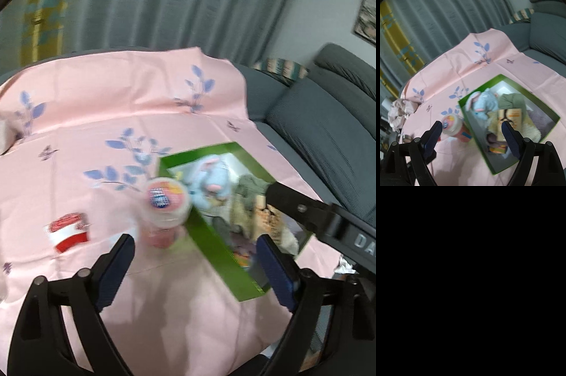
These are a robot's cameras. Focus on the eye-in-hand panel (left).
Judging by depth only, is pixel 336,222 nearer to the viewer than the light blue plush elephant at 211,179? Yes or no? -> yes
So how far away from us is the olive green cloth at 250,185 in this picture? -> Somewhere near 30.0 cm.
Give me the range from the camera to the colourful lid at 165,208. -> Roughly 20.2 cm from the viewpoint.
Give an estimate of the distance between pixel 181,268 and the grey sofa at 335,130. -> 78.5 cm or so.
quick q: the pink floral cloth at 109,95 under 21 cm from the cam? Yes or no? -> no
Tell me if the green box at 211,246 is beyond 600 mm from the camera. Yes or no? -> no
